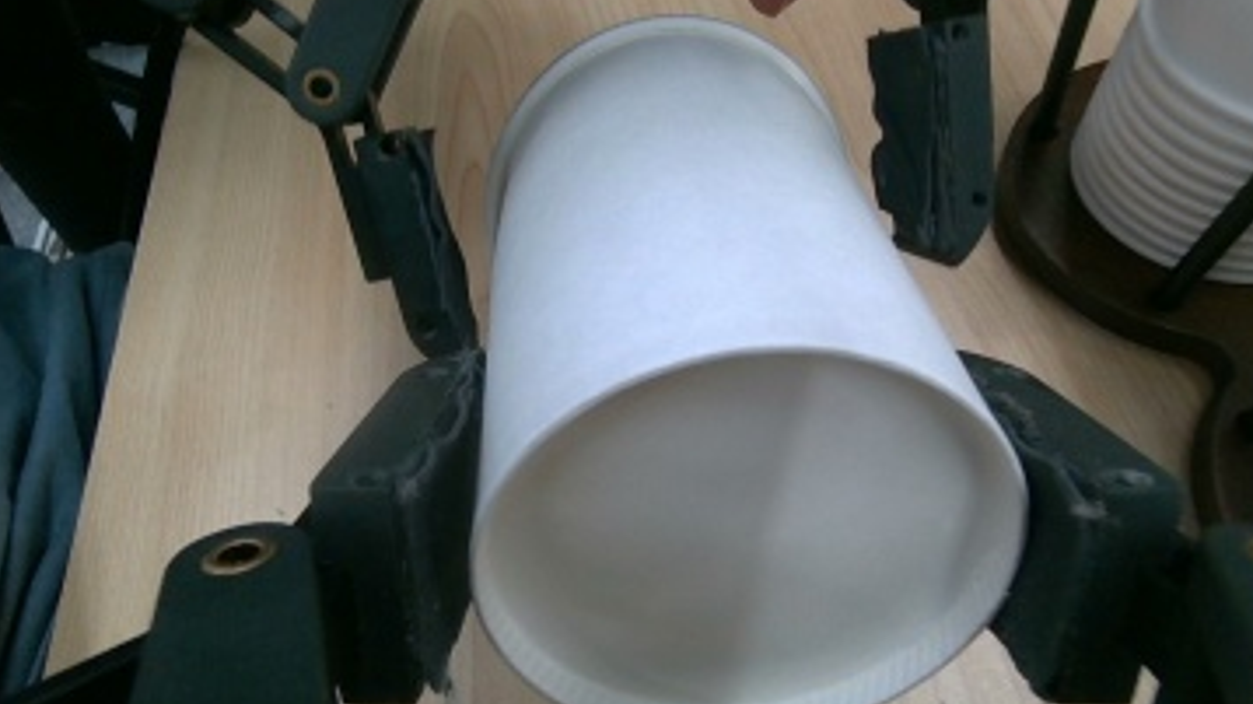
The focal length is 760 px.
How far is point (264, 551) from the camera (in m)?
0.064
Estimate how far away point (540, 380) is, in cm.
6.8
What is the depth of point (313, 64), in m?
0.110
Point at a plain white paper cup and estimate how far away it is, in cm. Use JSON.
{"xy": [747, 534], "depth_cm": 7.3}
